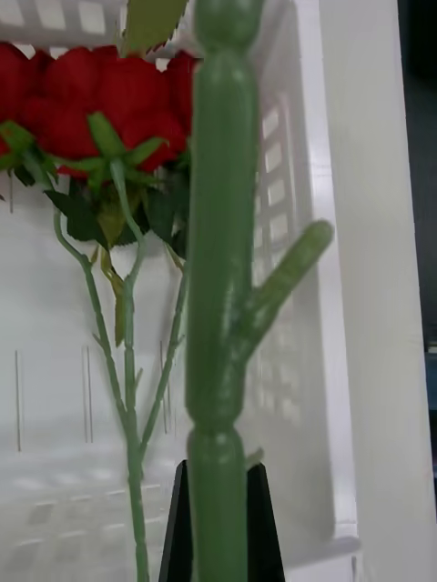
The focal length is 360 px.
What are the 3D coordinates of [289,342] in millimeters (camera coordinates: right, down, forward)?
(52, 34, 245)

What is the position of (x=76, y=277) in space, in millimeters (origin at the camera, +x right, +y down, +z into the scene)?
(-107, -11, 278)

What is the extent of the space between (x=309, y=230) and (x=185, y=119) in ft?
0.38

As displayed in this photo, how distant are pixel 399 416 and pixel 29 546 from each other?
321mm

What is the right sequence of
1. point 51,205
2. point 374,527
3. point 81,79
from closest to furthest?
point 81,79, point 51,205, point 374,527

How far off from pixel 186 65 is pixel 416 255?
287 millimetres

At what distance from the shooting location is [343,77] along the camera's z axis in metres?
0.35

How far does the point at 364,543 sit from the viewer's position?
0.33 metres

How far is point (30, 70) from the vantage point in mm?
225

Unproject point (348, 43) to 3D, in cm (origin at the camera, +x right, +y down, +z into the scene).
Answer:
(13.5, -25.1, 35.6)

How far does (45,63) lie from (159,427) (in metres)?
0.27

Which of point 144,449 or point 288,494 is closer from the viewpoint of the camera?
point 288,494

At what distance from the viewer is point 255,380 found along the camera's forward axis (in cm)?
29.1

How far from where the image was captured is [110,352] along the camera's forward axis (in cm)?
27.9

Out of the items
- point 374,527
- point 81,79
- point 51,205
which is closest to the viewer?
point 81,79

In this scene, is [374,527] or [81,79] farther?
[374,527]

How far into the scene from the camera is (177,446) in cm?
28.6

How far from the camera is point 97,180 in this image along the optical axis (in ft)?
0.80

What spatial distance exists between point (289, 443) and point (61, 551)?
0.522ft

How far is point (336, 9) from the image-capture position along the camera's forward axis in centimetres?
35.4

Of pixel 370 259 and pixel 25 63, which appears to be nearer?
pixel 25 63

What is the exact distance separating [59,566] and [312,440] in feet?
0.55

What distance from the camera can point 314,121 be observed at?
0.723 ft
